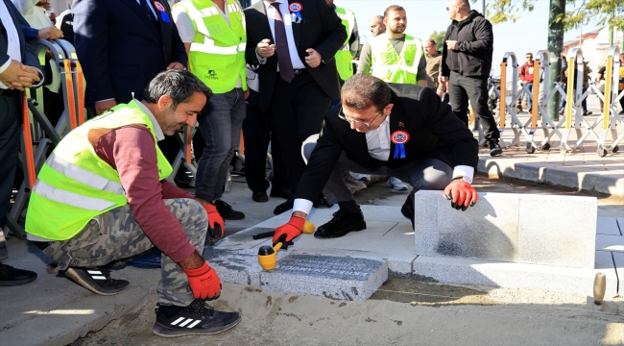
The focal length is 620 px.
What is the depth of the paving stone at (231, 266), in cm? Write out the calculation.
Edges: (208, 263), (261, 268)
Actual size ~ 31.4 cm
Size in pixels = sqrt((261 - 208)**2 + (268 - 263)**2) = 53 px
Depth = focal length * actual size / size in pixels = 620 * 31.4 / 53 = 367.3 cm
